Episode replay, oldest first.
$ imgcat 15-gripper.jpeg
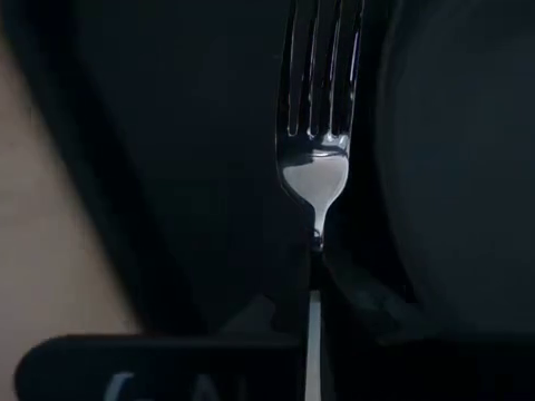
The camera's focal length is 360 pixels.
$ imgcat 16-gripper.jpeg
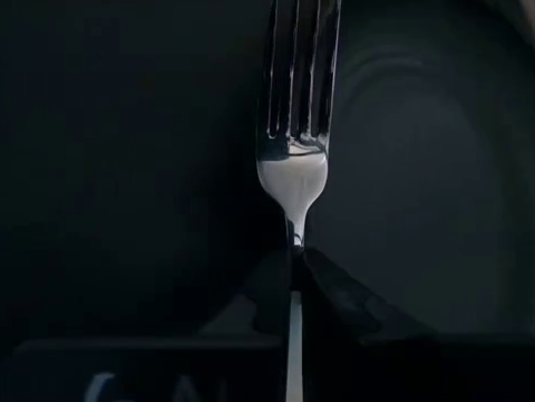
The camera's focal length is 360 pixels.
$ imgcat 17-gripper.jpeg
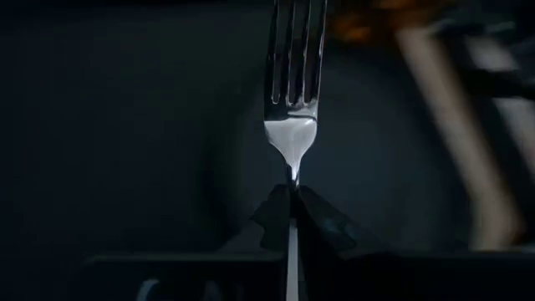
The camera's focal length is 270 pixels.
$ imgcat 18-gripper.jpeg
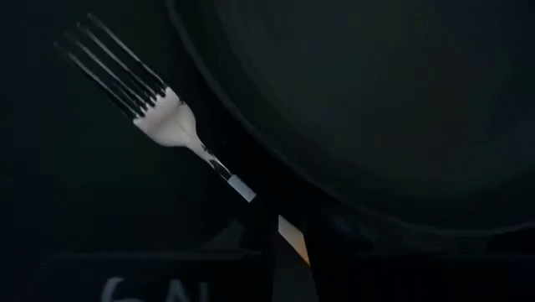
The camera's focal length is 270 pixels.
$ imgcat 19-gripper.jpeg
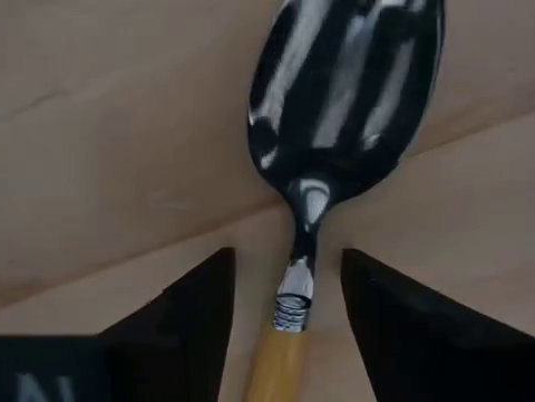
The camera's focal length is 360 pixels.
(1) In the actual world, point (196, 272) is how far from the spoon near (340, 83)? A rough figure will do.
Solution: I'd say 5cm.
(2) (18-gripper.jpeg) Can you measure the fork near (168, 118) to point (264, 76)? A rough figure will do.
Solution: They're about 5cm apart.
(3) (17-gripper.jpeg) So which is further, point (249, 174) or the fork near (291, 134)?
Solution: The farther one is point (249, 174).
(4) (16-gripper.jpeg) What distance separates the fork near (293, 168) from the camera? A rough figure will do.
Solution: Around 11cm.
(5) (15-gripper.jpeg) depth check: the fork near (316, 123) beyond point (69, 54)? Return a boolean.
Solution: False
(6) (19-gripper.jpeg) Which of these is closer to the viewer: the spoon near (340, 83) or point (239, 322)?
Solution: The spoon near (340, 83).
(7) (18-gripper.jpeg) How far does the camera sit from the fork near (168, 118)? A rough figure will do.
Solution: The fork near (168, 118) sits about 12cm away.
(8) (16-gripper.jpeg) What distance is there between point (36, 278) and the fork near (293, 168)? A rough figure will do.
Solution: Straight line: 9cm.
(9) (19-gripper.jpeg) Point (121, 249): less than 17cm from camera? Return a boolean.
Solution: True
